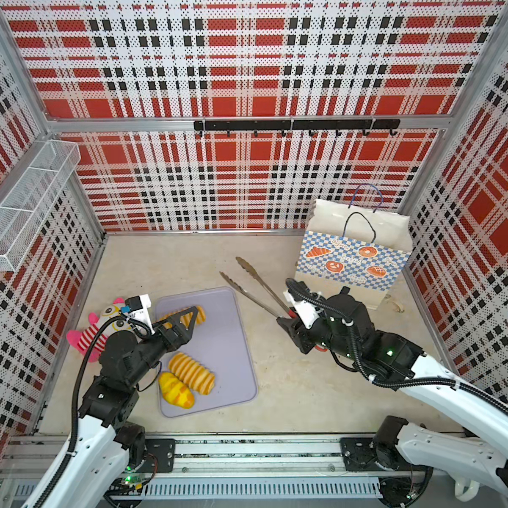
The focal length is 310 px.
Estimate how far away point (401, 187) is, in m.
1.117
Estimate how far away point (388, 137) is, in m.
0.968
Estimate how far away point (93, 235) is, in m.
1.231
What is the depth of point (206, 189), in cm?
113.2
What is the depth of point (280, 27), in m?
0.746
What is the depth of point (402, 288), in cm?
107.0
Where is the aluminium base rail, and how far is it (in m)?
(210, 471), 0.739 m
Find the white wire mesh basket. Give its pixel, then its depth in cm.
(2, 244), 69.2 cm
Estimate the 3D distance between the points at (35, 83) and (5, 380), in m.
0.776
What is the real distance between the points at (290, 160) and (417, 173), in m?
0.437
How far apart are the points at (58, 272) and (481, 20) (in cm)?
133.5
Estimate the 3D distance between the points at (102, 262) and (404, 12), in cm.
114.5
